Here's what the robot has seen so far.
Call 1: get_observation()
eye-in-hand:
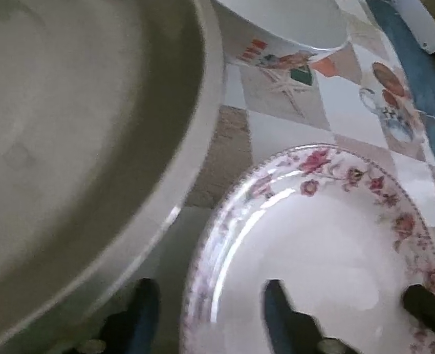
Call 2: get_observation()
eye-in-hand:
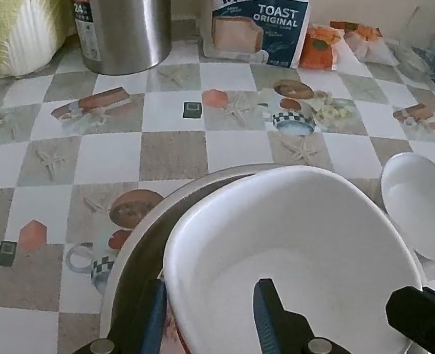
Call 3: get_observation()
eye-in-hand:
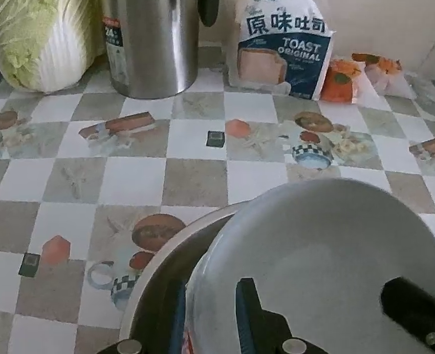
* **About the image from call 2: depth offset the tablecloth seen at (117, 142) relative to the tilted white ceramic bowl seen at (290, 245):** 14.5 centimetres
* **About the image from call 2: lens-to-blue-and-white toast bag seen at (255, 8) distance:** 33.2 centimetres
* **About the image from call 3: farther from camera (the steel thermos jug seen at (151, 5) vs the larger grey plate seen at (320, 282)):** The steel thermos jug
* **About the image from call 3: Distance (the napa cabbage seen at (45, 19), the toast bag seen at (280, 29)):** 27.7 centimetres
